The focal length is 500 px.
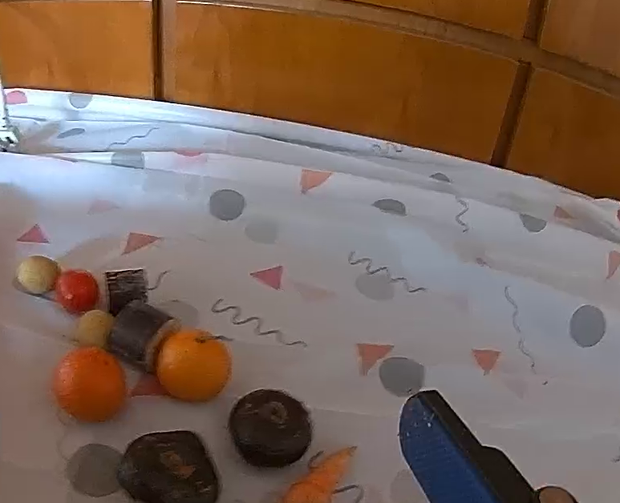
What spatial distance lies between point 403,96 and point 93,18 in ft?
1.139

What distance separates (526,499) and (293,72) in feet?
1.580

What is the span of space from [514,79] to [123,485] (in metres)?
0.503

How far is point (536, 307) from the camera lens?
34.8 centimetres

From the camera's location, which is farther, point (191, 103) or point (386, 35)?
point (191, 103)

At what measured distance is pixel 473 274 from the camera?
0.369 metres

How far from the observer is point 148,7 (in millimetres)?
457

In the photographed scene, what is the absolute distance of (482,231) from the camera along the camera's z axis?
41.7 cm

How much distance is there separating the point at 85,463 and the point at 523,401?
0.267m

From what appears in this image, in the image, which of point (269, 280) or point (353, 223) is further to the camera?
point (353, 223)

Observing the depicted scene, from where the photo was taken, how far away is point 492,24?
444mm

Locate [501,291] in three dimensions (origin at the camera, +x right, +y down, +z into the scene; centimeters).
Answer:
(14.9, 3.0, 35.9)

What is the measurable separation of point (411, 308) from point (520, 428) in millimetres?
120

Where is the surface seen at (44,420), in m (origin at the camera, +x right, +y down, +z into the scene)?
(-0.134, 0.091, 0.220)

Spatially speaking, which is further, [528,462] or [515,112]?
[515,112]

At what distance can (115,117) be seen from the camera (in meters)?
0.498

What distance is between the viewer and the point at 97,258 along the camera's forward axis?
33.4cm

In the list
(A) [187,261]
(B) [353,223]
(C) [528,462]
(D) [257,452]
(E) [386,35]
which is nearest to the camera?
(D) [257,452]

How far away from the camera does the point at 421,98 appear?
498 mm

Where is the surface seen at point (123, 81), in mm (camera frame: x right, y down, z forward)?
(-204, -195, 507)

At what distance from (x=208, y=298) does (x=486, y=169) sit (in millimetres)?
351

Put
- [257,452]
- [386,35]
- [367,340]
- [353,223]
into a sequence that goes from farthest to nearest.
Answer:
[386,35]
[353,223]
[367,340]
[257,452]

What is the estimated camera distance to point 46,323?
0.898 feet
